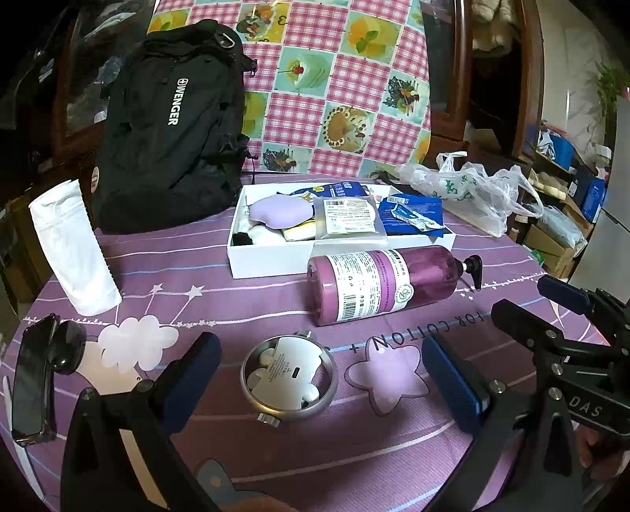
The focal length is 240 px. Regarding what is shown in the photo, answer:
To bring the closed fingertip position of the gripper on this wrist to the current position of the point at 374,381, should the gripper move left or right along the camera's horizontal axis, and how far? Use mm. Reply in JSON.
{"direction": "right", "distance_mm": 39}

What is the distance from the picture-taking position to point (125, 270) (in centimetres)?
23.3

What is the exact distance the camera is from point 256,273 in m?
0.237

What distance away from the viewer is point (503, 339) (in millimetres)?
181

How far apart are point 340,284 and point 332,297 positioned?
0.011 meters

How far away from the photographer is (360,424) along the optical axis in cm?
12.8

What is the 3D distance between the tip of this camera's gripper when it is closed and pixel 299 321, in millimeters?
72

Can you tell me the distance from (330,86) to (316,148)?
157 millimetres

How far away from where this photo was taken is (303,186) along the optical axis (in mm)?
383

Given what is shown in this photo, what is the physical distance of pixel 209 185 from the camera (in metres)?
0.330

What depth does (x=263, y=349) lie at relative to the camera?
6.25 inches

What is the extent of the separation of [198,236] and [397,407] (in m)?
0.312

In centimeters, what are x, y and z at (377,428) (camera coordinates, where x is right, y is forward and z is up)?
(3.6, 12.6, -10.5)

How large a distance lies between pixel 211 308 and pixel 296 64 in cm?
52.0

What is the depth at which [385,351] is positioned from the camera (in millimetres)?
177

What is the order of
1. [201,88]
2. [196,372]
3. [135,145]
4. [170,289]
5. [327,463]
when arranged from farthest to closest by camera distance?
[201,88], [135,145], [170,289], [327,463], [196,372]

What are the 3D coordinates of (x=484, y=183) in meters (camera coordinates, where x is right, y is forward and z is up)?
(0.270, 0.313, 0.132)

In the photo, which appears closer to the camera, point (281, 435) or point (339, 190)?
point (281, 435)

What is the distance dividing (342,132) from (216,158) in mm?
305

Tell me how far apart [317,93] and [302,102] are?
40 millimetres

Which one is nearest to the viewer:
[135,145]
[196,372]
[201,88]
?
[196,372]

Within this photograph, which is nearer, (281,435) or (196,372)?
(196,372)

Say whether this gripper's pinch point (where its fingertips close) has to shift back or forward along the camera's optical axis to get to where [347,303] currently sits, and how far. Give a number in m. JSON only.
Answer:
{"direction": "forward", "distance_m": 0.040}

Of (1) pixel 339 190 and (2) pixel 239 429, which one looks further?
(1) pixel 339 190

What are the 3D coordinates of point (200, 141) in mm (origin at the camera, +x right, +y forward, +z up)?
(-186, 306, 190)

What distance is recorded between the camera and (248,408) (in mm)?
133

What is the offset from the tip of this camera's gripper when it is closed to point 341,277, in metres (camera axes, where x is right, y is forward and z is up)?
(0.015, 0.040, 0.025)
